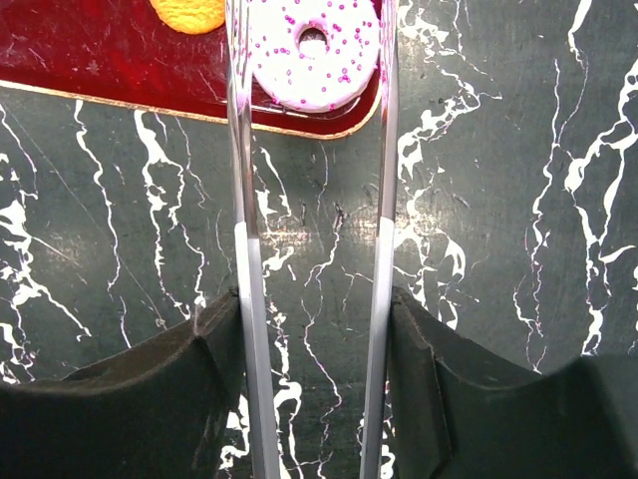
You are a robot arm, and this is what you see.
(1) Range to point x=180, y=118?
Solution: About 253 mm
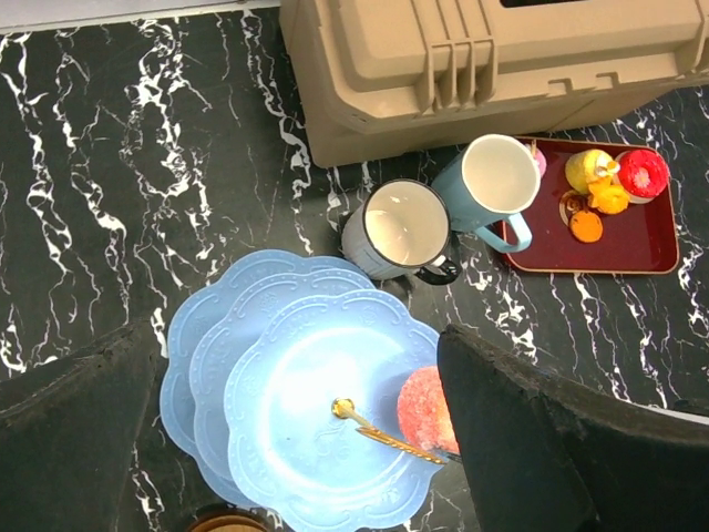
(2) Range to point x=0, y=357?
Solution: About 430 mm
